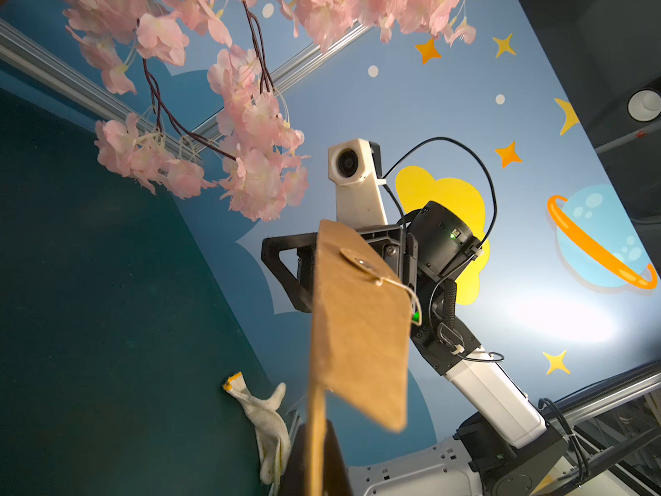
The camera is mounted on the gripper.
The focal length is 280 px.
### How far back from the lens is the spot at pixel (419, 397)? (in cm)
It's 71.6cm away.

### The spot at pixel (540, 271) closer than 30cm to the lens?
no

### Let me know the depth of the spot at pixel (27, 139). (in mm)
369mm.

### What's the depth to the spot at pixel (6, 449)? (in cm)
Around 19.8cm.

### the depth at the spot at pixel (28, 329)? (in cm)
25.5cm or so.

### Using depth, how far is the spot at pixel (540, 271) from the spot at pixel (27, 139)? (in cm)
approx 100.2cm

